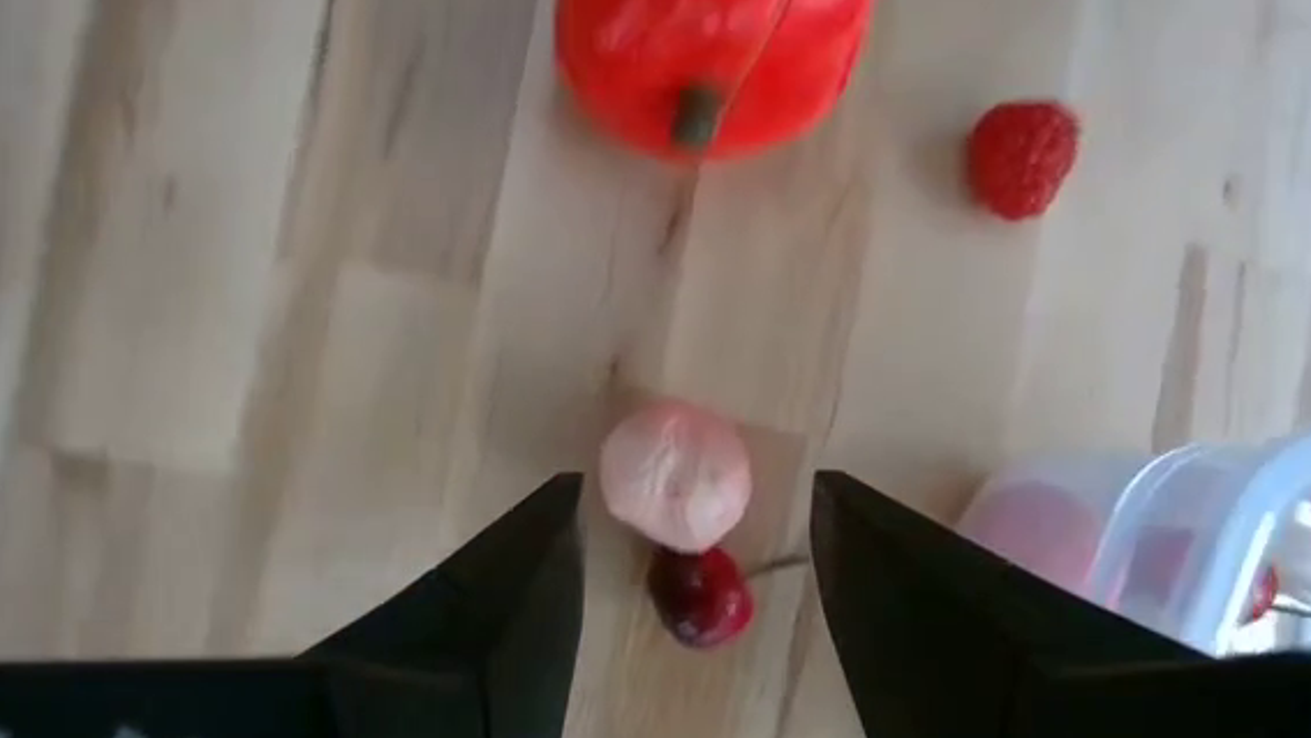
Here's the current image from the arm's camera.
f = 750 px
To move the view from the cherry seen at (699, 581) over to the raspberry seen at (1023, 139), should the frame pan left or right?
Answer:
Right
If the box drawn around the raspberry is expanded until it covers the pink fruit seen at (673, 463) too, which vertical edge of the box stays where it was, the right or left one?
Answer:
Right
